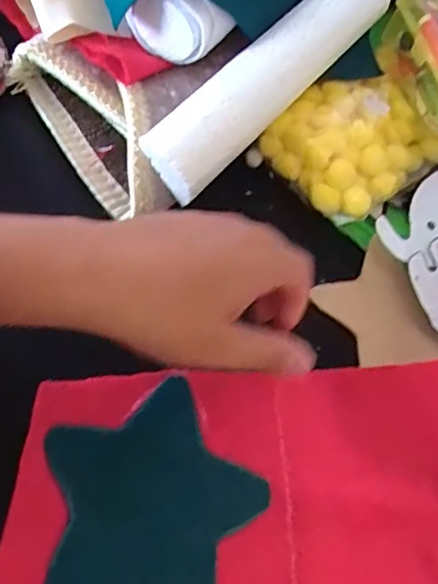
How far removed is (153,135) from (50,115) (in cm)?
10.4

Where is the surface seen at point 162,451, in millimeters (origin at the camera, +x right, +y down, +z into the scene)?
(-32, 85, 330)

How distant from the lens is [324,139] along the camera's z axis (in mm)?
414

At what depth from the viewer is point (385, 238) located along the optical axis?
15.88 inches

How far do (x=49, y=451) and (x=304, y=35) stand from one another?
0.322 metres

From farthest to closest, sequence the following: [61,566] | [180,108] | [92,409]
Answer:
[180,108]
[92,409]
[61,566]

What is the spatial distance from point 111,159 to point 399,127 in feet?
0.750

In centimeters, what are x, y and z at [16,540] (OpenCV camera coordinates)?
(-10.1, 11.9, 29.9)

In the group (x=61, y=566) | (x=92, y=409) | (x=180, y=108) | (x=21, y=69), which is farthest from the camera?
(x=21, y=69)

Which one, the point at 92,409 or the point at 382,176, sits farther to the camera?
the point at 382,176

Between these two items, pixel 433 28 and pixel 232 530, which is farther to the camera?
pixel 433 28

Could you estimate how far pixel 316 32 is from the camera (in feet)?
1.297

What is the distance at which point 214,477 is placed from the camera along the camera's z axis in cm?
33.0

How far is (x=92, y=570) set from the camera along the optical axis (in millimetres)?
300

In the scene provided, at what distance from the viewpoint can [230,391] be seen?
35.0 centimetres

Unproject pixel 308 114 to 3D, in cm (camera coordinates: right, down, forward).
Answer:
(7.0, -13.9, 42.5)

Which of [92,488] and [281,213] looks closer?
[92,488]

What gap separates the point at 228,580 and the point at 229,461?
0.054 m

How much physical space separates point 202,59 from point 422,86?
0.186 metres

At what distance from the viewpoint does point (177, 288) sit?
270 millimetres

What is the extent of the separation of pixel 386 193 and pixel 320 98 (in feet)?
0.302

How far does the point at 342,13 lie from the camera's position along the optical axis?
0.403 metres

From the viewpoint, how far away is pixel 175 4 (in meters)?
0.350
